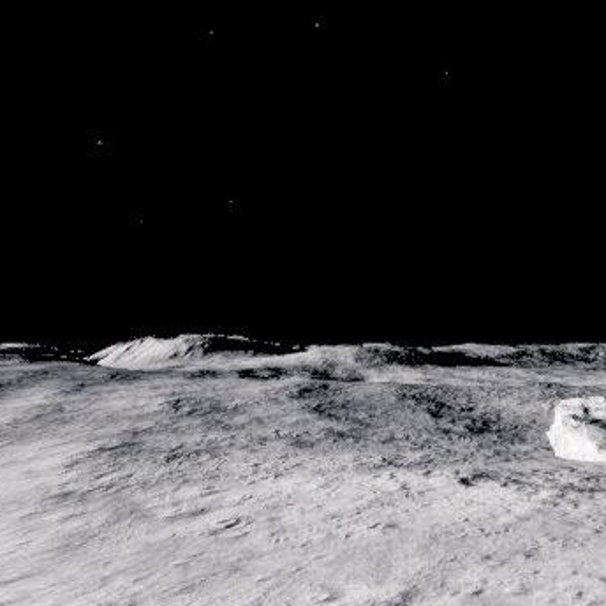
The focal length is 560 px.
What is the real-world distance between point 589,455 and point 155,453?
33186mm

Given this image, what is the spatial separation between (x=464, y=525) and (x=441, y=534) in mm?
1378

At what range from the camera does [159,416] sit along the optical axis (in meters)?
70.4

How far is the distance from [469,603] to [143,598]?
21.8ft

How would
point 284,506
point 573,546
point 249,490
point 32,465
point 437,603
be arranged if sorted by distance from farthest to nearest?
point 32,465 → point 249,490 → point 284,506 → point 573,546 → point 437,603

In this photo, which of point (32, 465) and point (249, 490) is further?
point (32, 465)

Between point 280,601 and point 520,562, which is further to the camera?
point 520,562

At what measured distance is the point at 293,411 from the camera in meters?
74.0

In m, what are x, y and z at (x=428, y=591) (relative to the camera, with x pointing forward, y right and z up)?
(10.82, 2.42, -5.70)

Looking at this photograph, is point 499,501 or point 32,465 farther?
point 32,465

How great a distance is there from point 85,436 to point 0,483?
20.4 meters

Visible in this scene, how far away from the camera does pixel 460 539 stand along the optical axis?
1509cm

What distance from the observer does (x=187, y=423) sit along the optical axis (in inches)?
2558

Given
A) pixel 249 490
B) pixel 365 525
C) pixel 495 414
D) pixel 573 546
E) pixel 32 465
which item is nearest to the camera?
pixel 573 546

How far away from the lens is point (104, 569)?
14077 millimetres

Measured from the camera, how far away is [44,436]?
2306 inches

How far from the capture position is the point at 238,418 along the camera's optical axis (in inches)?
2701

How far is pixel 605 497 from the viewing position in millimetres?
20759

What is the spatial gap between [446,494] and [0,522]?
21611 millimetres

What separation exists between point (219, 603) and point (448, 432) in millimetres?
53756

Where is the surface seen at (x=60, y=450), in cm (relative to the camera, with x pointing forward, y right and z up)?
(5091, -2391, -1469)

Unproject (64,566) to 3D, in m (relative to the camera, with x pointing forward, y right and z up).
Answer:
(14.95, -7.13, -7.97)

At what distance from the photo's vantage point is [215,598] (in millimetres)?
10941
